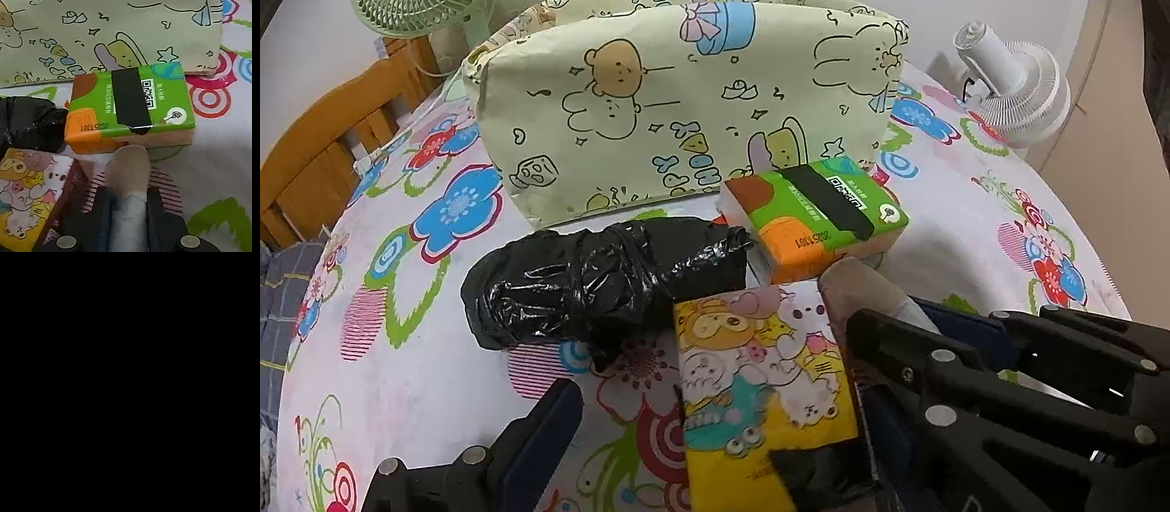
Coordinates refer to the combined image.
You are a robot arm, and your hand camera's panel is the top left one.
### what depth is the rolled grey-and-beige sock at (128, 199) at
4.3 inches

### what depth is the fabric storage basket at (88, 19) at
5.3 inches

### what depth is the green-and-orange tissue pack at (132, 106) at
5.3 inches

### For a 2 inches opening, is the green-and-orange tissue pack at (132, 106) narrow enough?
No

